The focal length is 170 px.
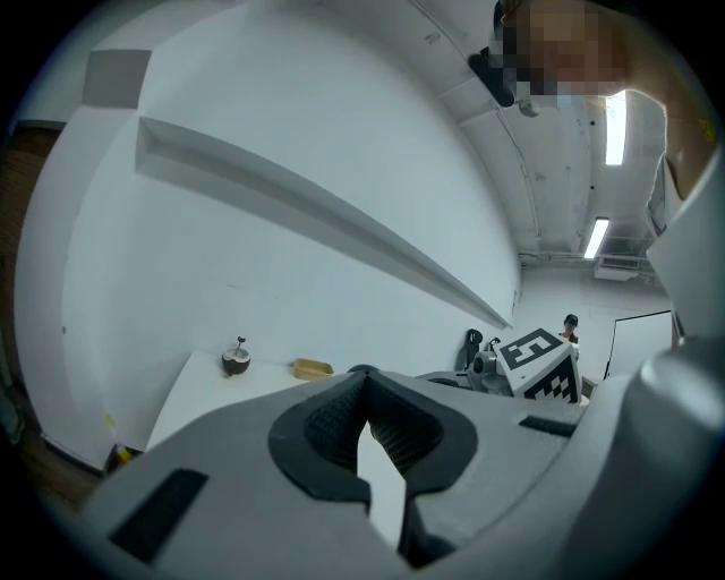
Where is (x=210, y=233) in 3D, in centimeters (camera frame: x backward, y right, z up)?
(-51.6, -60.9, 21.2)

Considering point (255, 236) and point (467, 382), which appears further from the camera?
point (255, 236)

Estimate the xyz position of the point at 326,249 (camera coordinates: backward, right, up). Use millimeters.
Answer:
(-804, -188, 185)

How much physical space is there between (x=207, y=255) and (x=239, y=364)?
431mm

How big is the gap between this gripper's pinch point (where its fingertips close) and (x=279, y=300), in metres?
0.698

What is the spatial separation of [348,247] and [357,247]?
5.7 cm

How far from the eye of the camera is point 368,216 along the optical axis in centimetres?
76.9

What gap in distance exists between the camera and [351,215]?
792mm

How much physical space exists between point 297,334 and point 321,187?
65.1cm

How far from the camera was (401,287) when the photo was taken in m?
1.139

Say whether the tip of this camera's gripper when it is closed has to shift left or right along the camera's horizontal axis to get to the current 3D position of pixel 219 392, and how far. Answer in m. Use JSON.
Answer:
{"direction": "left", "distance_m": 0.444}

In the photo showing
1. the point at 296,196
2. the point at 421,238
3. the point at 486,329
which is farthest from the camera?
the point at 486,329

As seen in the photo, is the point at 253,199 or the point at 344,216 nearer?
the point at 253,199

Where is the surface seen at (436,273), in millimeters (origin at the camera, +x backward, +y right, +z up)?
(-1321, 574, 117)

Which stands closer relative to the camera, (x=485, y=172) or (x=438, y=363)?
(x=438, y=363)

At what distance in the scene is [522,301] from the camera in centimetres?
382.5

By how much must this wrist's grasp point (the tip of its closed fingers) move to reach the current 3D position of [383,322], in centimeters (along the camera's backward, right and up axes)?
(-95.2, 10.4, -16.4)

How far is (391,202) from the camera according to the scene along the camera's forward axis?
33.04 inches

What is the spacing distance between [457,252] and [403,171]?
785mm

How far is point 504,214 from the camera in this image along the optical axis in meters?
2.495

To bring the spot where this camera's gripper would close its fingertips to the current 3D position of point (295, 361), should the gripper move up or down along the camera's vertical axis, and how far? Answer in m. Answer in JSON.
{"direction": "down", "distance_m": 0.286}

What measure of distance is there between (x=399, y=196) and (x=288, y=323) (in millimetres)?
870

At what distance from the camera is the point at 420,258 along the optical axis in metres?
1.117

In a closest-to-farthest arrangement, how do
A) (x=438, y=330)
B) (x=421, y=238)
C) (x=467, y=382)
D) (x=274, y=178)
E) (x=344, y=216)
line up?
(x=467, y=382) < (x=274, y=178) < (x=344, y=216) < (x=421, y=238) < (x=438, y=330)

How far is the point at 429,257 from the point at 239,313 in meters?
1.089

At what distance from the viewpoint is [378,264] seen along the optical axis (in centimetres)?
100.3

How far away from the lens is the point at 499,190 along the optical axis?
6.999ft
